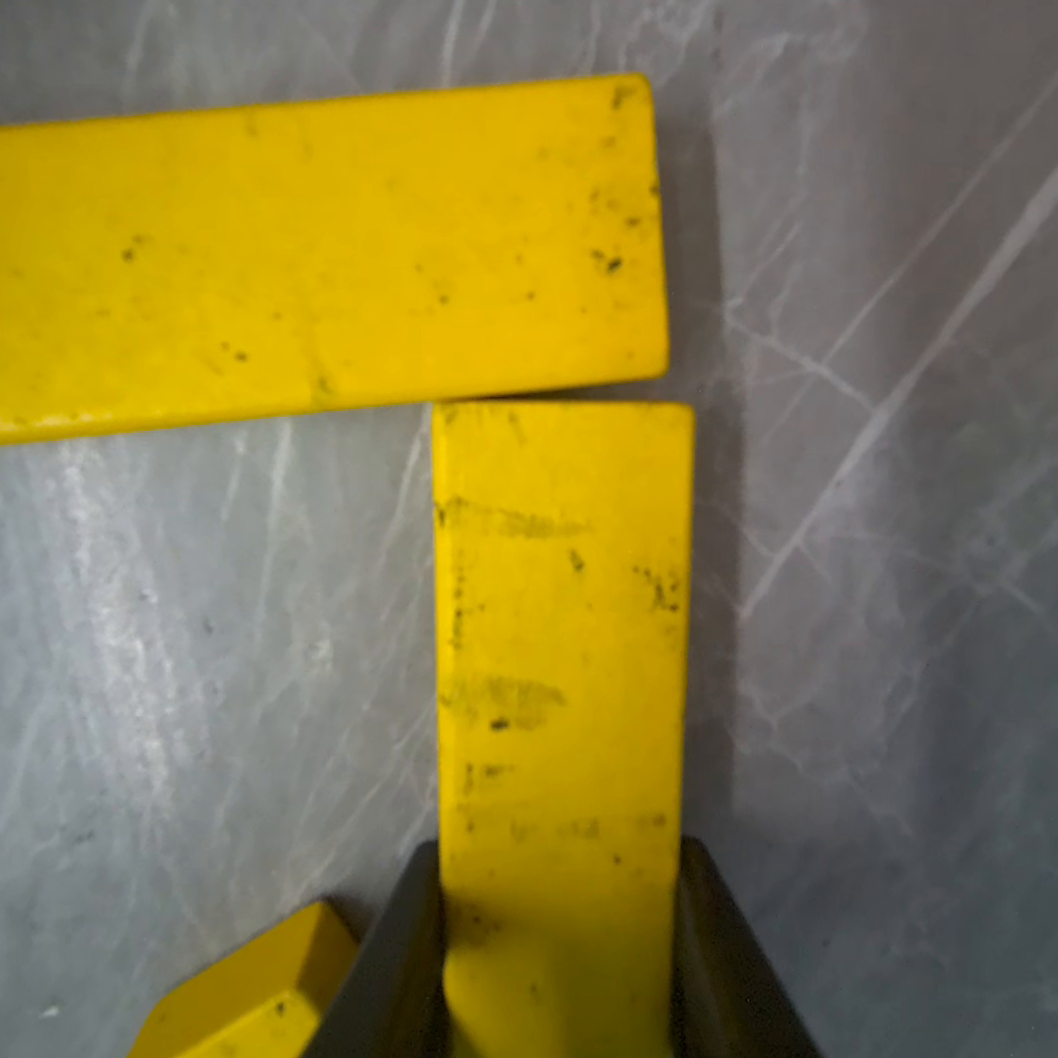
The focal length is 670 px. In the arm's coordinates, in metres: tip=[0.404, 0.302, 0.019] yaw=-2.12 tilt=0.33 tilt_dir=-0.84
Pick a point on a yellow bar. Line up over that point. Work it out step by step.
Yellow bar: pixel (562, 635)
Spot straight below the gripper: (564, 878)
Error right in the picture ~ -0.002 m
Error up in the picture ~ 0.038 m
Picture right, in the arm's axes = (cos(yaw), sin(yaw)) = (cos(-2.12), sin(-2.12)) = (-0.522, -0.853)
Picture up, in the arm's axes = (-sin(yaw), cos(yaw)) = (0.853, -0.522)
Move = error right * picture right + error up * picture up = -0.002 * (-0.522, -0.853) + 0.038 * (0.853, -0.522) = (0.033, -0.018) m
Target = tip + move = (0.404, 0.302) + (0.033, -0.018) = (0.437, 0.284) m
Distance to move = sqrt(0.033**2 + (-0.018)**2) = 0.038 m
Lined up before moving (within 0.02 m)? 0.038 >= 0.02, so no
